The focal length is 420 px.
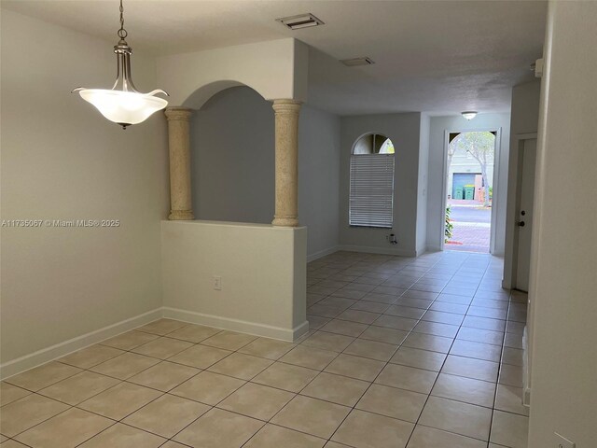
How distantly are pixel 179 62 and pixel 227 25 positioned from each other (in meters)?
1.03

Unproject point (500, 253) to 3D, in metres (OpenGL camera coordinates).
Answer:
(3.82, -0.56, -8.02)

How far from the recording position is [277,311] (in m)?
3.82

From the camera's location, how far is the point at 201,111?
546 centimetres

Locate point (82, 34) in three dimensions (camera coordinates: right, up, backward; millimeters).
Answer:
(-1754, 1541, -3445)

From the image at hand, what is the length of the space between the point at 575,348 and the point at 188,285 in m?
3.50

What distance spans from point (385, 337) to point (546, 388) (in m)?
2.41

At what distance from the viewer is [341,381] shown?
3037mm

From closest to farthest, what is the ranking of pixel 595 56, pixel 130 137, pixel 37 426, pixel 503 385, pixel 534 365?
pixel 595 56 < pixel 534 365 < pixel 37 426 < pixel 503 385 < pixel 130 137

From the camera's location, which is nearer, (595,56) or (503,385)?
(595,56)

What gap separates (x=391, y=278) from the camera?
20.3ft

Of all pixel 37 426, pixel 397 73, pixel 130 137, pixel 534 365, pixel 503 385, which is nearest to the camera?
pixel 534 365

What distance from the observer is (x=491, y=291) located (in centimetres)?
548

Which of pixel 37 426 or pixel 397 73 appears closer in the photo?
pixel 37 426

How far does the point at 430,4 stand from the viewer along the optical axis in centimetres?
283

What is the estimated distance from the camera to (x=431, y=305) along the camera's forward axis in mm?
4871

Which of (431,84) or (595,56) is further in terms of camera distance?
(431,84)

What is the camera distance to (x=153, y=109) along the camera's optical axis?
88.6 inches

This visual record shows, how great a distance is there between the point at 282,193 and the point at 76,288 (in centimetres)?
189

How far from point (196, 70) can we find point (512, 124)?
3892 millimetres

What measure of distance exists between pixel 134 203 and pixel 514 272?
15.4 feet

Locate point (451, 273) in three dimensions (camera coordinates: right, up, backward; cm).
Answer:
(236, -76, -657)

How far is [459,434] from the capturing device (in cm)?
240
